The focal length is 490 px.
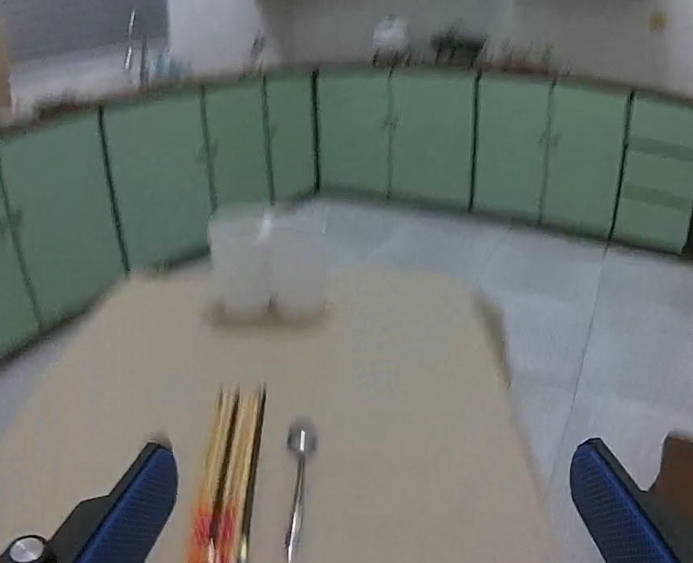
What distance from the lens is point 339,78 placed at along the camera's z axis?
8.335 ft

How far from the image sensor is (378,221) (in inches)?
98.33

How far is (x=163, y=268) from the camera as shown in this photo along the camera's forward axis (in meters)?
2.003

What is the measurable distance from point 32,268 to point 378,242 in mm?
1476

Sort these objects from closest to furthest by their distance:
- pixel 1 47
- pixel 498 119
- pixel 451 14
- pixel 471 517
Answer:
1. pixel 471 517
2. pixel 1 47
3. pixel 498 119
4. pixel 451 14

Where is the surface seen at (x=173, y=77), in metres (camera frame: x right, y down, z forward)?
(-0.926, -1.081, 2.337)

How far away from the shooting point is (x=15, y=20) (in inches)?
60.89

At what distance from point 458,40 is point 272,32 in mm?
1315

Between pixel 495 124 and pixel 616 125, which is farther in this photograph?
pixel 495 124

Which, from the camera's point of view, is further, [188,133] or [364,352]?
[188,133]

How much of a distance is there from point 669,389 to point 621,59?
190.0 centimetres

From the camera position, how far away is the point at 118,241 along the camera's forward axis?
5.847 ft

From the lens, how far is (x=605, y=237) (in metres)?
2.149

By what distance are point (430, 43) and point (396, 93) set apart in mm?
380

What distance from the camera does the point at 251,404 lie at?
50.3 cm

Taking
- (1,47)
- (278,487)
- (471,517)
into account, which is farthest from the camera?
(1,47)

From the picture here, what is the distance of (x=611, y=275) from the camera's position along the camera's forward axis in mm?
1886

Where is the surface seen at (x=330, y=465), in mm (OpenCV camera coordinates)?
(-16, 167, 424)

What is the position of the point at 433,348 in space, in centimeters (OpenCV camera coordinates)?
(10.5, 8.1, 58.6)

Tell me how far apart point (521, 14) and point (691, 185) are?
133.8 centimetres

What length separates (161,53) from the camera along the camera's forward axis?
229.3 centimetres

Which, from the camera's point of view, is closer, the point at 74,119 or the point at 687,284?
the point at 74,119

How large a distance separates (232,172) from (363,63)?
3.249 feet
